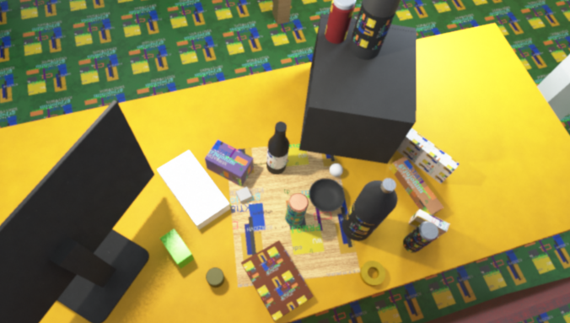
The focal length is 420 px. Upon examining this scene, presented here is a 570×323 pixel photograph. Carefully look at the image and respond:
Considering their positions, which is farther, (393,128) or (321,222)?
(321,222)

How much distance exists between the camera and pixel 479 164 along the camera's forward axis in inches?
52.04

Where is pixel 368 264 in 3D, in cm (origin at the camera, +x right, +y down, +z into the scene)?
(22.8, 28.3, 113.4)

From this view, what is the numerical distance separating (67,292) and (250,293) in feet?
1.551

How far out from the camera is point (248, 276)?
3.659 feet

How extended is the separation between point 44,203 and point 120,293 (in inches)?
16.66

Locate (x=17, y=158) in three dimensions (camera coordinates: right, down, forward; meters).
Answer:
(-0.789, -0.010, 1.218)

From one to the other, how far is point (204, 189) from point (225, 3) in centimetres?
178.0

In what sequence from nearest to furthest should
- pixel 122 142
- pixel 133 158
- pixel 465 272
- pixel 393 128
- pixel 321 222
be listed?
pixel 122 142 → pixel 133 158 → pixel 393 128 → pixel 321 222 → pixel 465 272

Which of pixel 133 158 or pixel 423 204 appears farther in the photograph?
pixel 423 204

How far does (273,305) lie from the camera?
3.490ft

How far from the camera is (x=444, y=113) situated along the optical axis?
1.400 meters

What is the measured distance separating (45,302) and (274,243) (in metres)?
0.558

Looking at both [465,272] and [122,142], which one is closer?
[122,142]

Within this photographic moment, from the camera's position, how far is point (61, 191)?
76.3 cm

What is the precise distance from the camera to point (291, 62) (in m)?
2.434

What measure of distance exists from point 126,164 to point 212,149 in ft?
1.001

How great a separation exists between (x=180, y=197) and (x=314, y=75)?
49.8cm

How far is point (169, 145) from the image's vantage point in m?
1.272

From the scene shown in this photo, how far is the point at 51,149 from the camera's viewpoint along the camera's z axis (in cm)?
123.8

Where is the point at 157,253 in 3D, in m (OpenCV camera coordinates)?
(-0.350, 0.251, 1.125)

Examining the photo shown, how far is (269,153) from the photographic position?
1156 mm

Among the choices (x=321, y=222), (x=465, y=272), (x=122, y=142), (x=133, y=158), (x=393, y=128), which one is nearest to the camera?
(x=122, y=142)
